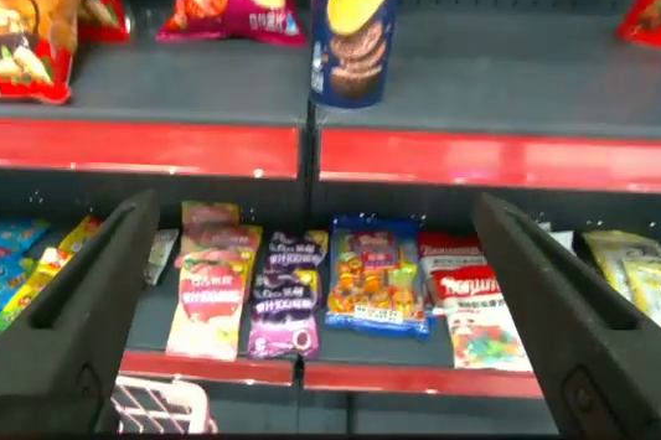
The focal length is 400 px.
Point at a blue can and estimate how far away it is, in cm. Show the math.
Location: (351, 45)
Edges: (312, 50), (390, 51)
Apparent span = sqrt((390 - 312)**2 + (51 - 50)**2) = 78 px
Actual span ~ 6.2 cm
Distance from the camera = focal length * actual span / apparent span = 400 * 6.2 / 78 = 31.8 cm
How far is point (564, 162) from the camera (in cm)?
31.8
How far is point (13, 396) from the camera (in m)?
0.063
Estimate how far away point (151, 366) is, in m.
0.625
